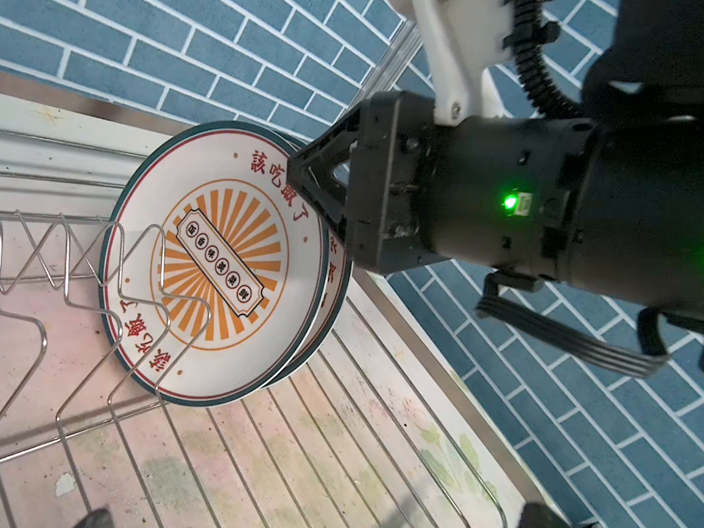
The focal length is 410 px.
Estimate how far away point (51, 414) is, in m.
0.25
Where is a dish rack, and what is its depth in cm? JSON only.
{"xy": [288, 505], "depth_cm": 30.8}
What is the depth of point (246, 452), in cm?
31.7
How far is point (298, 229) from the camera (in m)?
0.26
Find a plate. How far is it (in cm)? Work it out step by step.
Position in the image: (247, 259)
Edge pixels: (162, 146), (257, 386)
Span in the image = sqrt((257 - 162)^2 + (386 - 146)^2) = 258 px
Real span: about 18.0 cm
Depth = focal length * real span / span in the image = 410 * 18.0 / 258 = 28.6 cm
